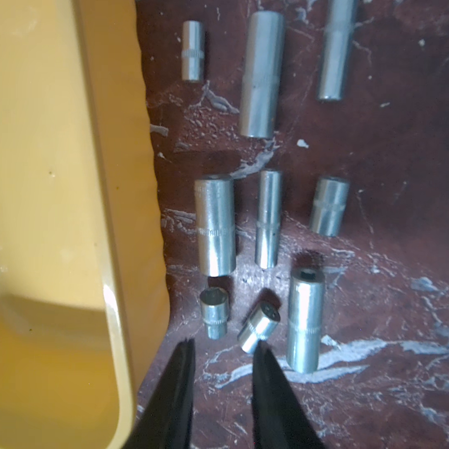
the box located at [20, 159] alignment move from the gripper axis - 12.8cm to the left, then 2.9cm up.
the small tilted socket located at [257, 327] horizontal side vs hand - Right.
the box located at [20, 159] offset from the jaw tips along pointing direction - 10.3cm.
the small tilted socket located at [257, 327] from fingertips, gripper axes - 1.9cm to the right, then 3.8cm down, then 4.3cm forward.
